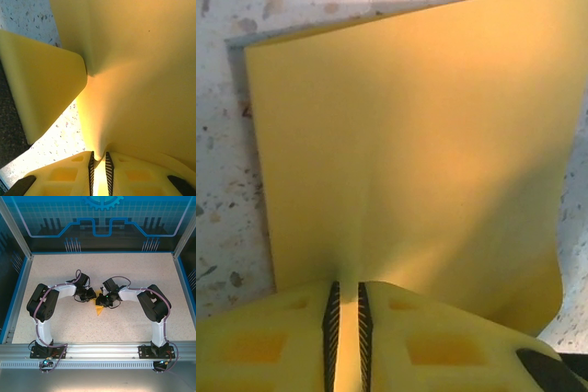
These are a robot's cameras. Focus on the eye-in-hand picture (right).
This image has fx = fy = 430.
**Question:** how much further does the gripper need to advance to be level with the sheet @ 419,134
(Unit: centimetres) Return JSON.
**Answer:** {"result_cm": 1.4}

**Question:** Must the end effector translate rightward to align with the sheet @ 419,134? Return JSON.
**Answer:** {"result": true}

